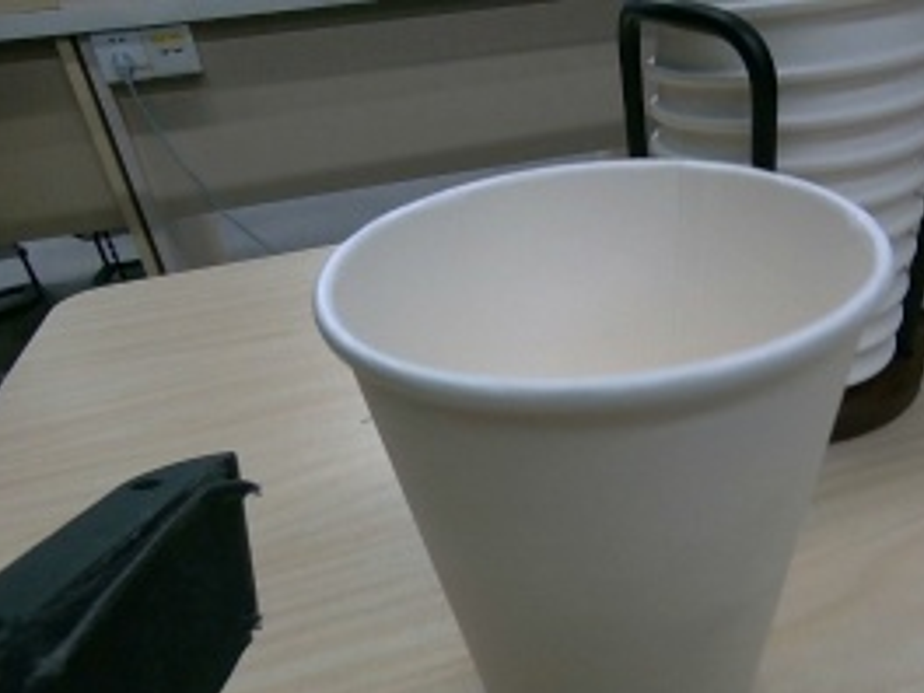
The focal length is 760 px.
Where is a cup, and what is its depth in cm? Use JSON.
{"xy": [614, 456], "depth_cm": 9.5}
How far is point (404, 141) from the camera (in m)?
1.485
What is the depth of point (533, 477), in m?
0.099
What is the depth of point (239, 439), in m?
0.273
